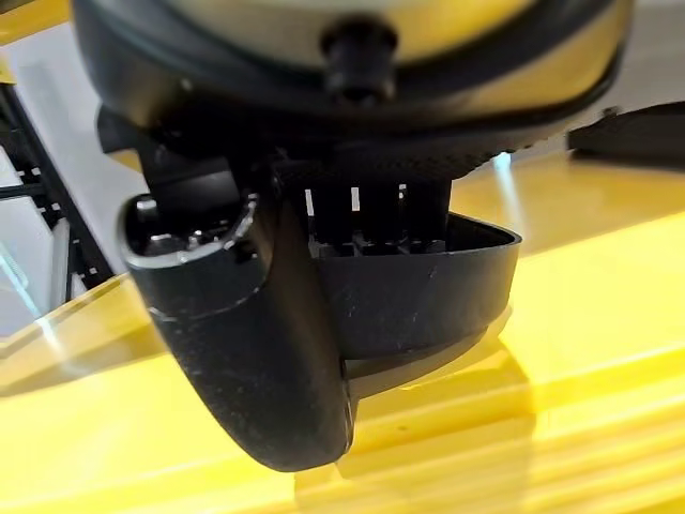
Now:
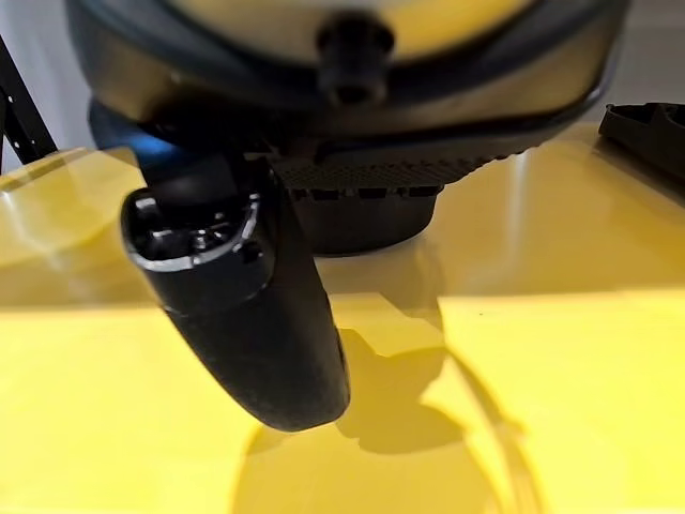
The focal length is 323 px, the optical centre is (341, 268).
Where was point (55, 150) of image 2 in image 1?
[109, 277]
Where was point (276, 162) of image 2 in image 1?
on the gripper
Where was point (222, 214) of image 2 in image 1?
on the gripper
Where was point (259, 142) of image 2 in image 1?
on the gripper
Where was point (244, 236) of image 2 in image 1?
on the gripper
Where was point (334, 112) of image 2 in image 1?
on the gripper
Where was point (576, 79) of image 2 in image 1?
on the gripper
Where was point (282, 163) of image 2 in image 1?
on the gripper
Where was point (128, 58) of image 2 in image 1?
on the gripper
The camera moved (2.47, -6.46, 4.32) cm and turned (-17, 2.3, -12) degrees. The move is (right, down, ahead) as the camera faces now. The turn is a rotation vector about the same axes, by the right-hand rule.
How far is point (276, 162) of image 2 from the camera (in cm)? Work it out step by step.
Match in image 1: it moves with the camera, so can't triangulate
Depth: about 6.4 cm
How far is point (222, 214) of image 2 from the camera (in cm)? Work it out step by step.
Match in image 1: it moves with the camera, so can't triangulate
Depth: about 5.1 cm
